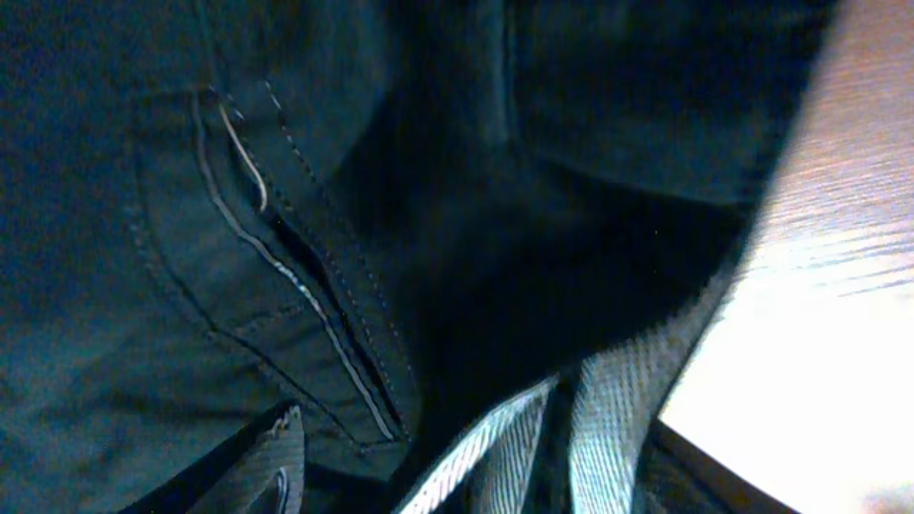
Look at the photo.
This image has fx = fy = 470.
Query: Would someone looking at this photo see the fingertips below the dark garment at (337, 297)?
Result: yes
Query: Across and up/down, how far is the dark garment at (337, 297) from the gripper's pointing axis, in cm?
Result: left: 4.8 centimeters, down: 2.3 centimeters
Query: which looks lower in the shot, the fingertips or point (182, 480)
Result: point (182, 480)
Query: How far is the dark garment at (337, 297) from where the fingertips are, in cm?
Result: 10.3 centimeters
